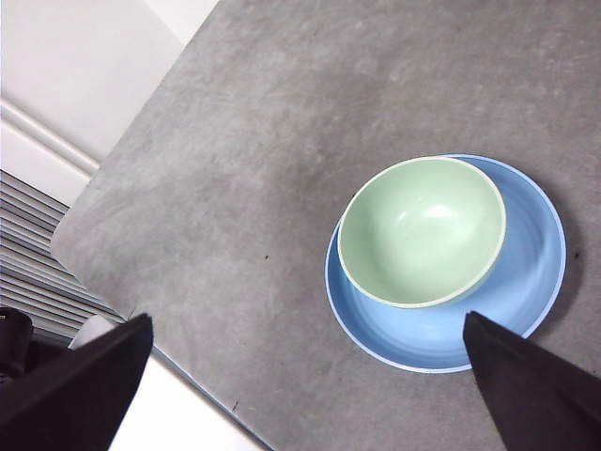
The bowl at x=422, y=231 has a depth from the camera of 15.6 in.
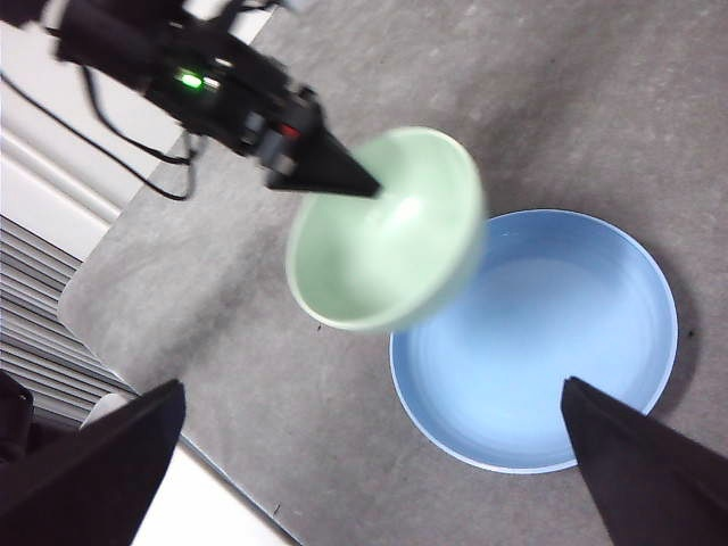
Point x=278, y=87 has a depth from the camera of 12.5 in.
